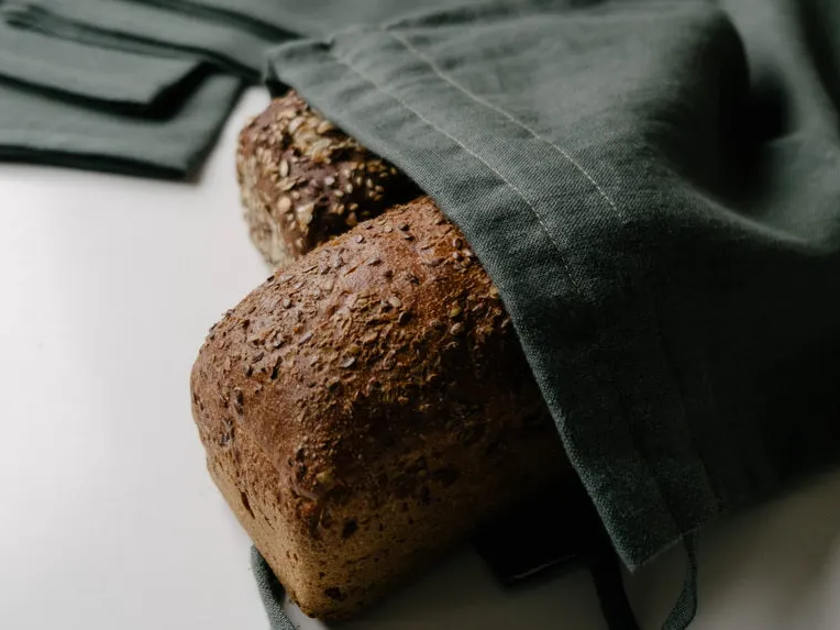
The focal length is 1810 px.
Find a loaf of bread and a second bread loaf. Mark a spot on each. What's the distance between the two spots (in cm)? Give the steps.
Loaf of bread: pixel (368, 408), depth ≈ 61.7 cm
Second bread loaf: pixel (308, 179), depth ≈ 71.5 cm
Difference across the image ≈ 8.5 cm
Depth difference = 71.5 − 61.7 = 9.8 cm
Distance = √(difference across the image² + depth difference²) = √(8.5² + 9.8²) = 13.0 cm
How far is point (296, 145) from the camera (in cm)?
72.7
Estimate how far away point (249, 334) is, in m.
0.641
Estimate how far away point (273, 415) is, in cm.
62.4
